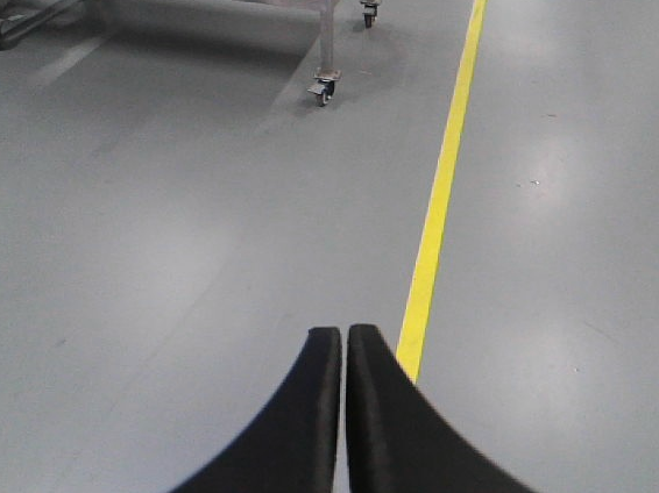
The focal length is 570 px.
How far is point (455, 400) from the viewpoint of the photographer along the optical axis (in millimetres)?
1231

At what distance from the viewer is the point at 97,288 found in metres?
1.449

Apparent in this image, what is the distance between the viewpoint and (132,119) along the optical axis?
2020 millimetres

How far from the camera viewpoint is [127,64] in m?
2.325

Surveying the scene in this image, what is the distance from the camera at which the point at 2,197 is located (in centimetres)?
170.1

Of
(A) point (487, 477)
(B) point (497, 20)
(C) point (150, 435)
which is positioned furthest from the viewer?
(B) point (497, 20)

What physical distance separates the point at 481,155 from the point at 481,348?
797 mm

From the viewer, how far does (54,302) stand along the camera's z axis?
141.5cm

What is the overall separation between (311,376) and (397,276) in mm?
1406

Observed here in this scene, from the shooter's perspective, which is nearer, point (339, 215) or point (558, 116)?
point (339, 215)

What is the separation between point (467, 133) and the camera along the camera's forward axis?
1.991m

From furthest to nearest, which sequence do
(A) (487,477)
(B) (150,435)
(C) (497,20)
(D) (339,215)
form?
(C) (497,20) > (D) (339,215) > (B) (150,435) > (A) (487,477)

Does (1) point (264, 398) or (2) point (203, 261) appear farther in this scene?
(2) point (203, 261)

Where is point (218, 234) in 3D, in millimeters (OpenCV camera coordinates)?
(-307, -34, 1596)

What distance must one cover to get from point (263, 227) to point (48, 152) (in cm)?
79.8

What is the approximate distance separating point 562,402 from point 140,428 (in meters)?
0.876

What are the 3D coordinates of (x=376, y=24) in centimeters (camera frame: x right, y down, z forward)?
(22.1, -104.1, 265.9)

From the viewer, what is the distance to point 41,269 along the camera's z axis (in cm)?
149.7

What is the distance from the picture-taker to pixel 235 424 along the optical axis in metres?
1.186

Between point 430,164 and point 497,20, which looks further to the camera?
point 497,20

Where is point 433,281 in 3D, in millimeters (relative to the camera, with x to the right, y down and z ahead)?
(268, 91, 1476)

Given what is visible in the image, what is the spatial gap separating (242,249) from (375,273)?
36.3 centimetres

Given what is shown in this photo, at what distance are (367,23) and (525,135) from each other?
3.479ft
